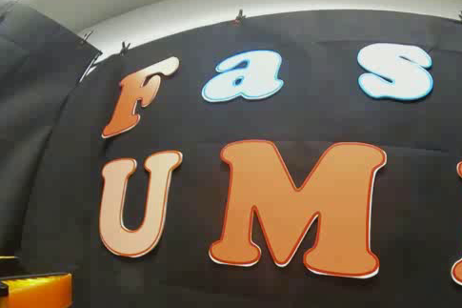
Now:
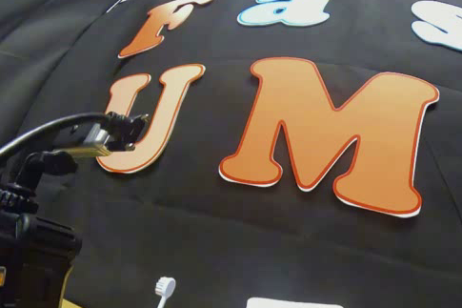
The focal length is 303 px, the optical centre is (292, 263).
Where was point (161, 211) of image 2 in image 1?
[168, 289]
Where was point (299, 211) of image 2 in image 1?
[280, 282]
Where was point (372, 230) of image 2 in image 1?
[342, 291]
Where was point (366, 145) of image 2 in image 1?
[326, 220]
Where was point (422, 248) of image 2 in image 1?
[387, 299]
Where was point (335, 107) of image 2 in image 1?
[296, 187]
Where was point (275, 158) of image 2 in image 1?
[253, 241]
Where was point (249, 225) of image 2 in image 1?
[242, 296]
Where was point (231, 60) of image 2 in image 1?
[203, 144]
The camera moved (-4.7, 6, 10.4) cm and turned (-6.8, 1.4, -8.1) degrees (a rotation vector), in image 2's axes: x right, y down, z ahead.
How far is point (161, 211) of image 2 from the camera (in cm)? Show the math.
In image 1: (168, 289)
Lens distortion: too large to triangulate
Depth by eye ≈ 52.5 cm
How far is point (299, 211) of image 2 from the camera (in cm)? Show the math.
In image 1: (280, 282)
Lens distortion: too large to triangulate
Depth by eye ≈ 47.0 cm
